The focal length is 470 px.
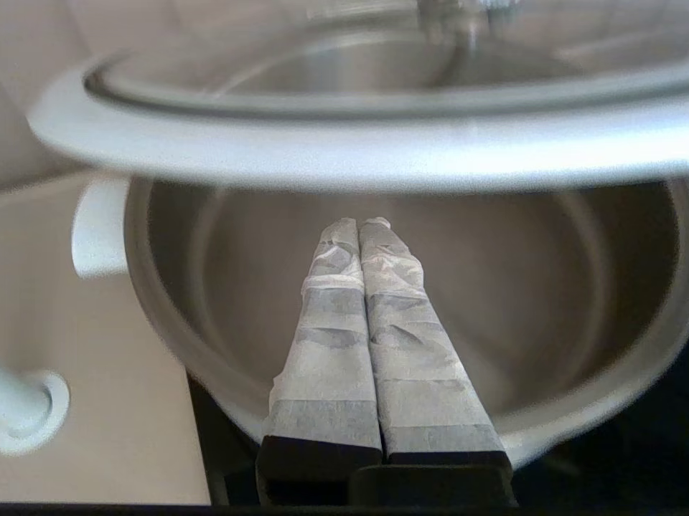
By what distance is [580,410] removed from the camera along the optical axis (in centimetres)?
18.9

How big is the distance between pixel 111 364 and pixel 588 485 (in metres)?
0.33

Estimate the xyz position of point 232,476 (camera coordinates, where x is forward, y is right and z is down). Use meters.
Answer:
(0.280, -0.070, 0.136)

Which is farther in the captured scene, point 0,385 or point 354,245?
point 0,385

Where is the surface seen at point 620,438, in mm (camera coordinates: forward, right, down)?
(306, 179, 118)

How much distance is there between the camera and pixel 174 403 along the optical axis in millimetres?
306

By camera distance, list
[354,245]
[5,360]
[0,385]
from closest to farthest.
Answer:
[354,245]
[0,385]
[5,360]

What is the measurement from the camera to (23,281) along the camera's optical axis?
0.36 meters

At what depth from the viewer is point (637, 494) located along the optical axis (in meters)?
0.29

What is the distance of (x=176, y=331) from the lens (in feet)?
0.73

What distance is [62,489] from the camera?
0.27 m

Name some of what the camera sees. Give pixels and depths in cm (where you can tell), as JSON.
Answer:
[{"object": "lid", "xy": [360, 155]}, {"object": "pot", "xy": [684, 287], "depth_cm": 22.4}]

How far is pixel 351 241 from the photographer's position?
0.396 feet

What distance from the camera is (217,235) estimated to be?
35.3 centimetres

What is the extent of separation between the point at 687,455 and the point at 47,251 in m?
0.49

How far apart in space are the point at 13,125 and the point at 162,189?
0.712 feet

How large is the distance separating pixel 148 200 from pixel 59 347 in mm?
146

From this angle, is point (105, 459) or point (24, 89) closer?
point (105, 459)
